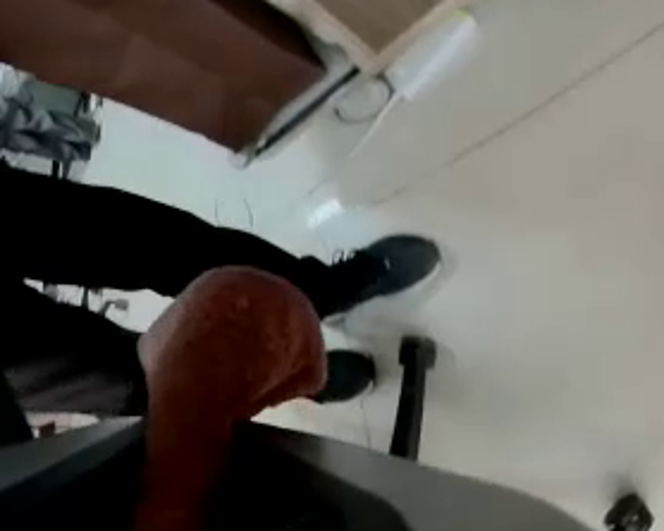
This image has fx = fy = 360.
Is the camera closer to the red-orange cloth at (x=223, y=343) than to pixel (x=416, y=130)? Yes.
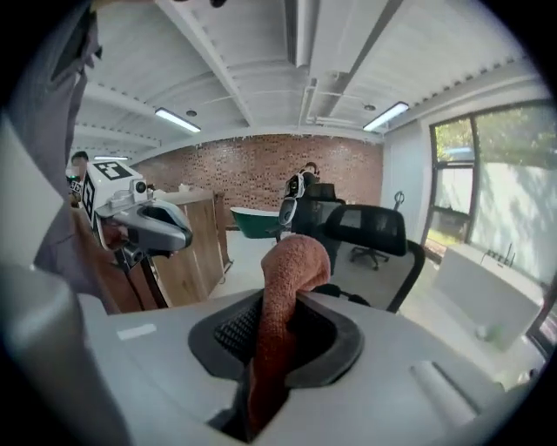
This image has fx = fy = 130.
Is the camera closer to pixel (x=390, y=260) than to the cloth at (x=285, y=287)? No.
